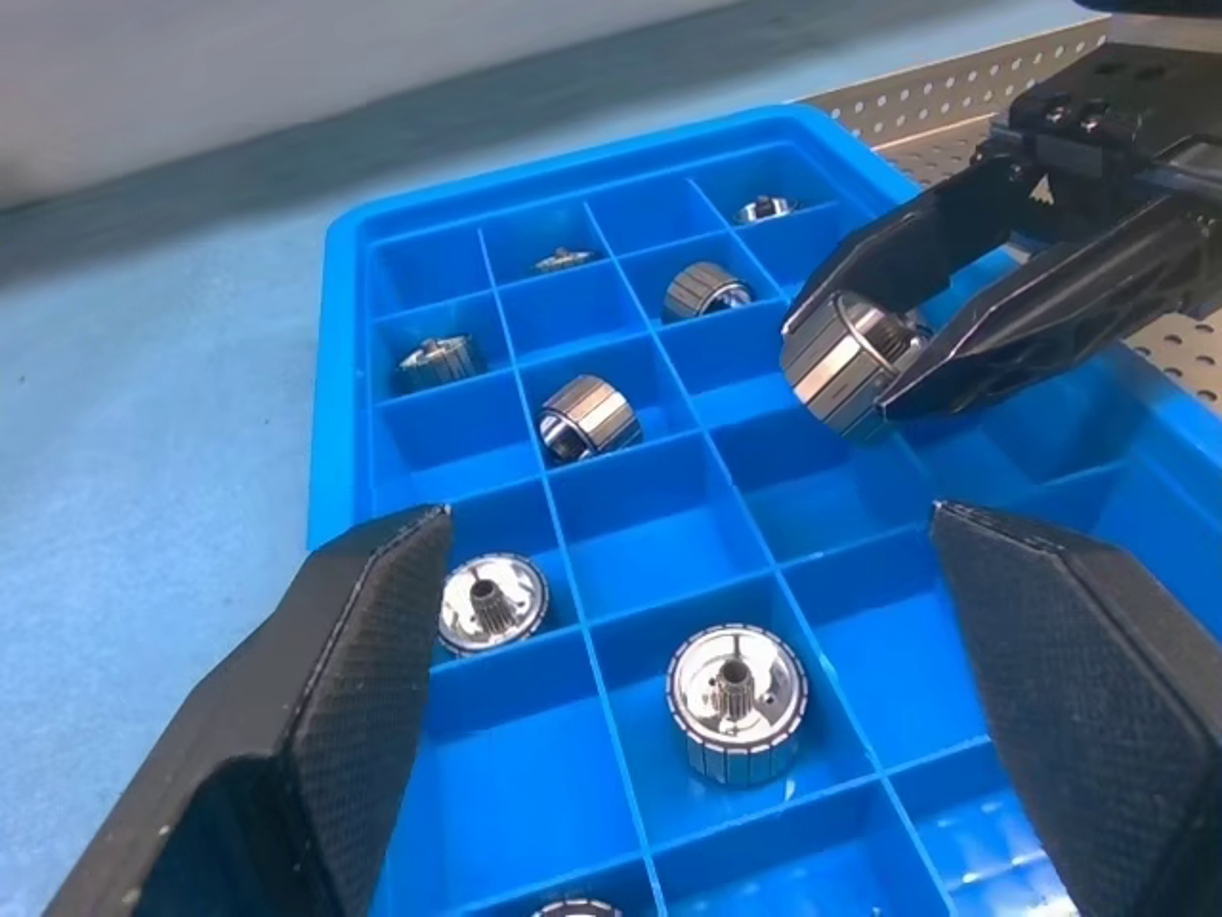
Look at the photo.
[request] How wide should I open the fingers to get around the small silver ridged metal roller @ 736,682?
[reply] 3 cm
